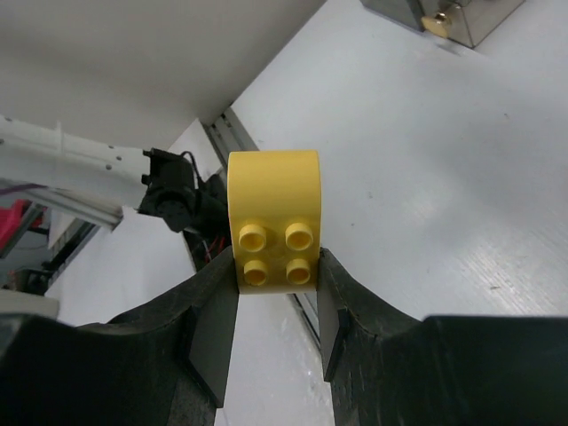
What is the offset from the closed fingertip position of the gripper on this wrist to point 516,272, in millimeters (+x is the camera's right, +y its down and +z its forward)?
(196, 33, 143)

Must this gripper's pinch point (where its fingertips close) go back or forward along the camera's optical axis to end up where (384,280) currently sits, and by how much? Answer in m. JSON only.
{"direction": "forward", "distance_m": 0.211}

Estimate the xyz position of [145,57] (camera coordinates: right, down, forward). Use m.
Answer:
(-0.263, -0.277, 0.624)

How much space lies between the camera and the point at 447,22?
399mm

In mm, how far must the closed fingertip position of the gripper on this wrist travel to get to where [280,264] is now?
19

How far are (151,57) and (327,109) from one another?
35.1cm

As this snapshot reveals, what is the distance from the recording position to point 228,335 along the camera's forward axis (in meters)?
0.117

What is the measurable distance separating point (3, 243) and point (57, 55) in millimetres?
952

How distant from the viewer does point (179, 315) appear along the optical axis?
0.076m

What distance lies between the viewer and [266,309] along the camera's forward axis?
0.430 meters

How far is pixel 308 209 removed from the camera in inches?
4.70

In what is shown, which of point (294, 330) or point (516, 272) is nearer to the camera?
point (516, 272)

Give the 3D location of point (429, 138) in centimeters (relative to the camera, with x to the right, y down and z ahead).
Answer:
(15.7, -8.2, 39.4)

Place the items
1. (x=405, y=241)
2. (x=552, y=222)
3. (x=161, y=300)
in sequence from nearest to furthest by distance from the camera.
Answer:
(x=161, y=300) < (x=552, y=222) < (x=405, y=241)

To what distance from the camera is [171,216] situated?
0.459 m

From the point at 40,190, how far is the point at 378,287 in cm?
66.5

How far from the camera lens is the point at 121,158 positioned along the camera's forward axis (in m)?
0.421

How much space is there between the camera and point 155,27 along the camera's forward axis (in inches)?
23.66

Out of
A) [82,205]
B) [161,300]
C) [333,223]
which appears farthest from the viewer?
[82,205]

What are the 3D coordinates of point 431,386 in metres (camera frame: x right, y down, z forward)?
(0.014, 0.018, 0.035)

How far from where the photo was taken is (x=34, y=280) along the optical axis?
233.5cm

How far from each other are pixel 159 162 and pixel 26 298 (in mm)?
565

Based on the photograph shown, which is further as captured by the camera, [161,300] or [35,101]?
[35,101]

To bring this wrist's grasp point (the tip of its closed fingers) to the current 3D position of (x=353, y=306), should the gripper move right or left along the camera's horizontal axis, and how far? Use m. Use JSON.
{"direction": "right", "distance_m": 0.021}

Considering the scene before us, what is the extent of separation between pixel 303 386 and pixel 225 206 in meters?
0.286

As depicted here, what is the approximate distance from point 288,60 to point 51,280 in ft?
2.692

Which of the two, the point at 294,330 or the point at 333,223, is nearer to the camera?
the point at 294,330
